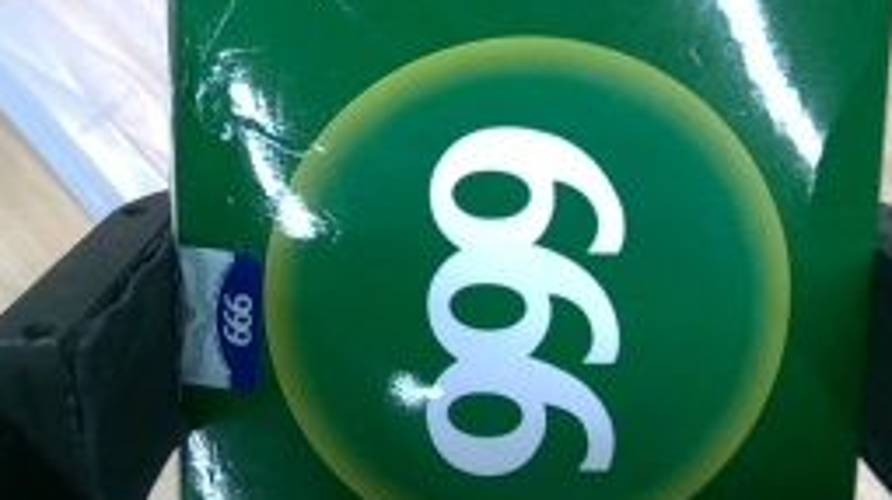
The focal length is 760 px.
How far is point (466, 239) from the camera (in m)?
0.079
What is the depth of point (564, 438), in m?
0.081
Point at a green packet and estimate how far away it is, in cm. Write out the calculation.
Location: (529, 85)
Opposite edges: (180, 241), (872, 241)
Apparent size = 872 - 180 = 692 px
Physical size ≈ 7.3 cm
Distance from the camera = focal length · physical size / apparent size = 760 · 7.3 / 692 = 8.0 cm
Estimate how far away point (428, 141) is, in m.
0.079
